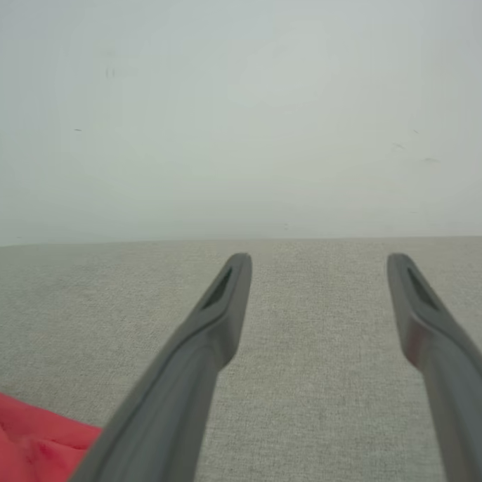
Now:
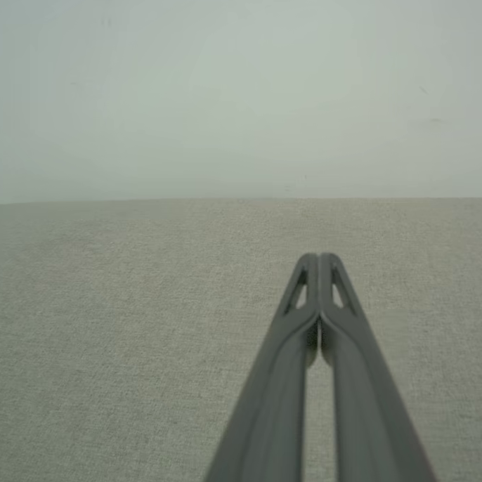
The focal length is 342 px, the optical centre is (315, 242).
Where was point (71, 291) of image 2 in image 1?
[63, 341]
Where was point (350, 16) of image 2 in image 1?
[342, 65]
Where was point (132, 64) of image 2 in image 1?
[135, 112]
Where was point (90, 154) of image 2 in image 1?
[94, 196]
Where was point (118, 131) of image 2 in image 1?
[120, 174]
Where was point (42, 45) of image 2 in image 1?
[50, 95]
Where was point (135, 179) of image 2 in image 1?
[137, 220]
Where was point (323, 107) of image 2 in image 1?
[318, 149]
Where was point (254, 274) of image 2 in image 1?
[245, 322]
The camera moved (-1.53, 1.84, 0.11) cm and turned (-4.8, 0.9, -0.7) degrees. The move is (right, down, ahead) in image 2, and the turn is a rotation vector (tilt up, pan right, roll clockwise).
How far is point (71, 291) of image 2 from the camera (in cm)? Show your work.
In image 1: (63, 341)
Lens distortion: too large to triangulate
Depth ~ 34.3 cm
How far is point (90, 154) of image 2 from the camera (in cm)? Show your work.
In image 1: (94, 196)
Lens distortion: small
Without the rotation = (94, 196) rotated by (4.8, -0.9, 0.7) degrees = (84, 163)
Disparity in y = 163 - 154 = 9 px, too small to triangulate
Depth ~ 68.3 cm
